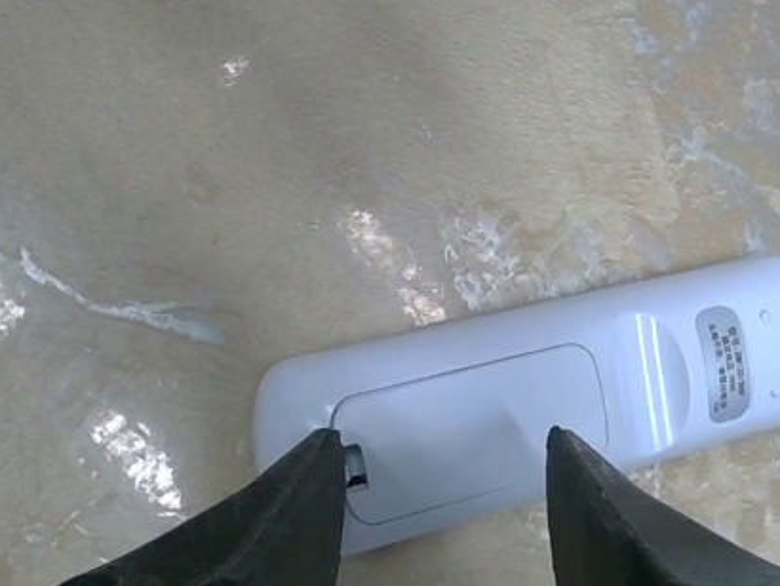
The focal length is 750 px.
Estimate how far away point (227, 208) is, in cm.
16.8
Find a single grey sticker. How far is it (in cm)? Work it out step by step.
Position in the image: (723, 364)
Edge pixels: (716, 306), (734, 419)
Size in pixels = √((734 − 716)² + (419 − 306)²) = 114 px
Physical size ≈ 2.8 cm
Distance from the camera = focal length × physical size / size in pixels = 750 × 2.8 / 114 = 18.4 cm
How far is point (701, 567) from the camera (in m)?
0.08
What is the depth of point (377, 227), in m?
0.18
